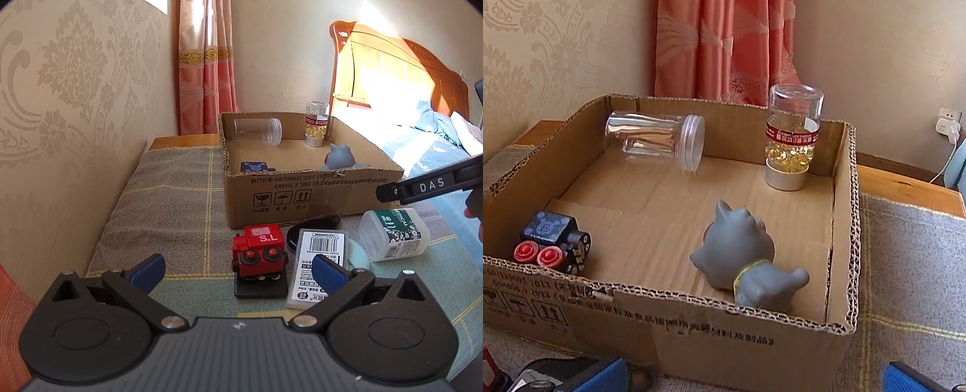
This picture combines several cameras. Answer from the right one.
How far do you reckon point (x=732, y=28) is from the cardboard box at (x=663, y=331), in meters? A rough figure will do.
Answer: Roughly 0.79 m.
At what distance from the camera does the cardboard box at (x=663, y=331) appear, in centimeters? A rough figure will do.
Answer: Estimated at 19 cm.
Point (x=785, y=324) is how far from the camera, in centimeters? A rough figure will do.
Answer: It's roughly 17 cm from the lens.
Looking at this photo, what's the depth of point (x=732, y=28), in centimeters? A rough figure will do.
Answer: Approximately 84 cm.
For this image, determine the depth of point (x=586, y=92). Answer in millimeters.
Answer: Depth: 662 mm.
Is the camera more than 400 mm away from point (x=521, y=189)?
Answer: No.
